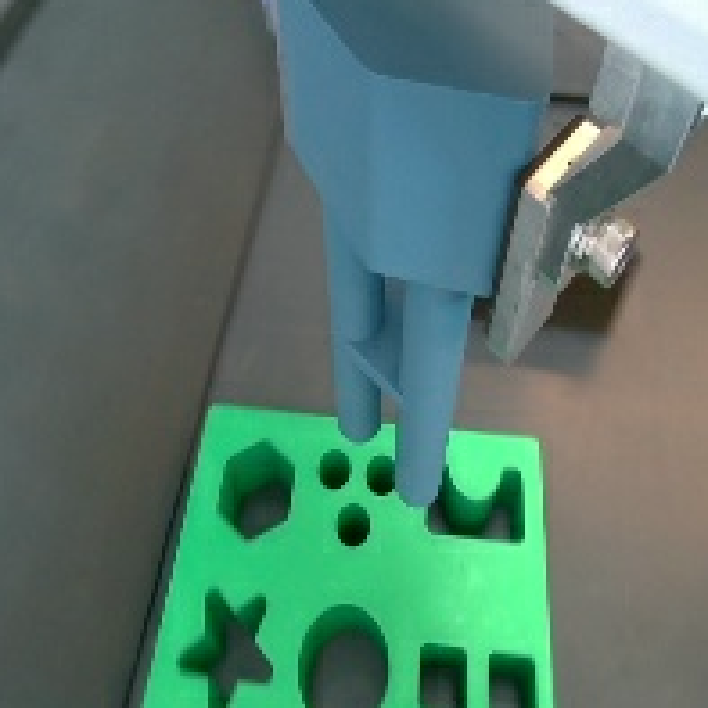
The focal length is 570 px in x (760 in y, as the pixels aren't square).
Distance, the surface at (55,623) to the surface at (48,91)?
The Euclidean distance from the surface at (55,623) to the surface at (48,91) measures 11.0 inches.
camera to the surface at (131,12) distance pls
In camera coordinates, the surface at (131,12) has a depth of 18.8 inches.
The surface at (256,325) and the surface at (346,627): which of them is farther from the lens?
Between the surface at (256,325) and the surface at (346,627), the one lying at greater depth is the surface at (256,325).
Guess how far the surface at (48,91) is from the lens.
Along the camera's viewing axis, the surface at (48,91) is 16.2 inches out.
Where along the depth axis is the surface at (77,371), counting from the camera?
The camera sees the surface at (77,371) at a depth of 15.2 inches.
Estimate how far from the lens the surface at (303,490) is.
Looking through the camera, the surface at (303,490) is about 14.7 inches away.
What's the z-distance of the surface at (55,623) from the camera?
The z-distance from the camera to the surface at (55,623) is 13.7 inches.
